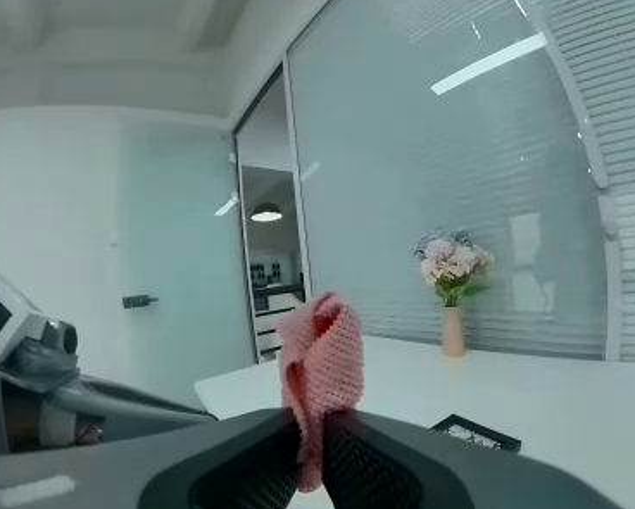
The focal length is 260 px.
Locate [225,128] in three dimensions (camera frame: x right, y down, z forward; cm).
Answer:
(-79.0, -110.2, 209.4)

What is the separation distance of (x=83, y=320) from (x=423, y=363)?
190.0cm

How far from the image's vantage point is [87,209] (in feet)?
4.610

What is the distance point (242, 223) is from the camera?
204.0cm

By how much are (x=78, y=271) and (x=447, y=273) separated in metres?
1.987

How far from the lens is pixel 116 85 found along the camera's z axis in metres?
1.595

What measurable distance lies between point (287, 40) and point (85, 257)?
72.47 inches

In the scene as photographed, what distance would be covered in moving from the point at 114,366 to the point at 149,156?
4.936 feet

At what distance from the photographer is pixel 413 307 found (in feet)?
2.564

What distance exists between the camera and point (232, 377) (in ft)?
1.990

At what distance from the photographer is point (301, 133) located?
1253 mm

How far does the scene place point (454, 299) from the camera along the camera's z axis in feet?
1.905

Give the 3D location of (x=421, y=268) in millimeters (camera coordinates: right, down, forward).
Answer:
(235, 29, 563)

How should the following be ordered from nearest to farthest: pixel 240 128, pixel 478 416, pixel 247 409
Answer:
pixel 478 416 → pixel 247 409 → pixel 240 128

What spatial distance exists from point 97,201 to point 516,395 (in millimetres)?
2229

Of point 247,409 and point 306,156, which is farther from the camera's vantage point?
point 306,156

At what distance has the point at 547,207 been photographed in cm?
47.5

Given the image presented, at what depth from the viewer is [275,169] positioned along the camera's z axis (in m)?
2.297

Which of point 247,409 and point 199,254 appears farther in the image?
point 199,254

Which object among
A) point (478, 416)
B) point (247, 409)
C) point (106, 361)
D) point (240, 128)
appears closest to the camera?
point (478, 416)

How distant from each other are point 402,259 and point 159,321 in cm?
159.1

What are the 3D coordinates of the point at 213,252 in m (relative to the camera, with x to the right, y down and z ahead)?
(-0.777, -0.021, 1.860)

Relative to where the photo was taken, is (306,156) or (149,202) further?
(149,202)
